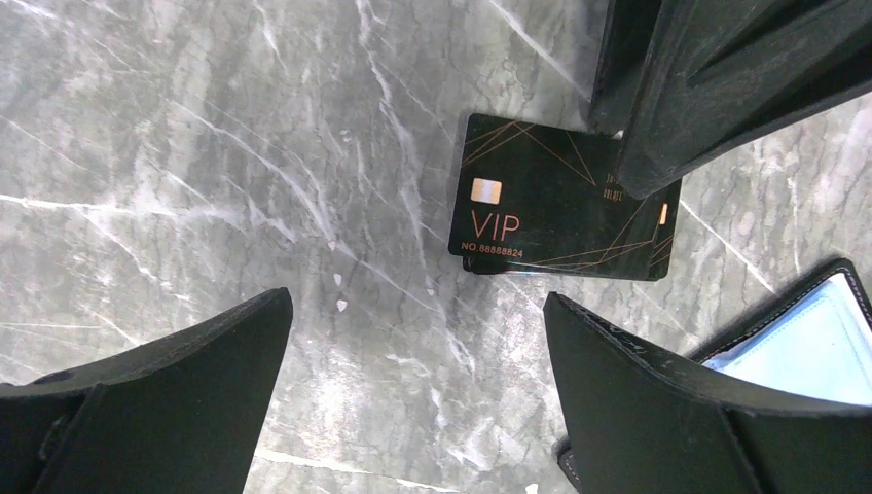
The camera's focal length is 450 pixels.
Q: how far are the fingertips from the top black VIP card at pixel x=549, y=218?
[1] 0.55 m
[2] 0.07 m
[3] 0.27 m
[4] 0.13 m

[2]

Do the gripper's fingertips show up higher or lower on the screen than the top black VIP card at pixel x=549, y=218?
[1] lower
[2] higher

[1]

